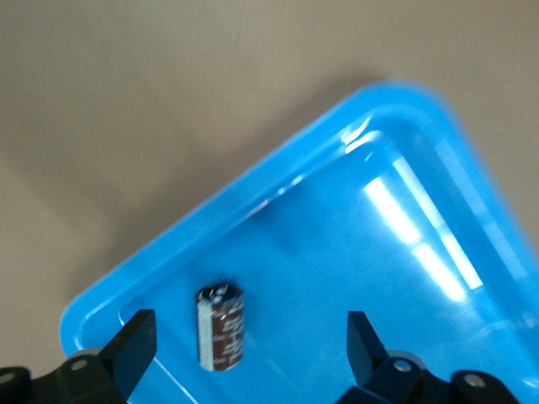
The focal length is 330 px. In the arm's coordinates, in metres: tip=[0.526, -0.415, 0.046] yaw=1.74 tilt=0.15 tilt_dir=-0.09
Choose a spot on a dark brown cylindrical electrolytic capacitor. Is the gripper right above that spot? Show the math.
Dark brown cylindrical electrolytic capacitor: at (220, 302)
Going straight down, the gripper lands at: (259, 284)
Offset right in the image ≈ -0.023 m
Offset up in the image ≈ -0.006 m
Image right, in the arm's axes = (cos(yaw), sin(yaw)) = (cos(1.74), sin(1.74)) = (-0.168, 0.986)
Image up, in the arm's axes = (-sin(yaw), cos(yaw)) = (-0.986, -0.168)
Move = offset right · image right + offset up · image up = -0.023 · (-0.168, 0.986) + (-0.006) · (-0.986, -0.168) = (0.010, -0.022) m
Goal = tip + move = (0.526, -0.415) + (0.010, -0.022) = (0.536, -0.437) m
Distance to move = √(0.010² + (-0.022)²) = 0.024 m
Lined up (within 0.02 m)? 0.024 ≥ 0.02, so no
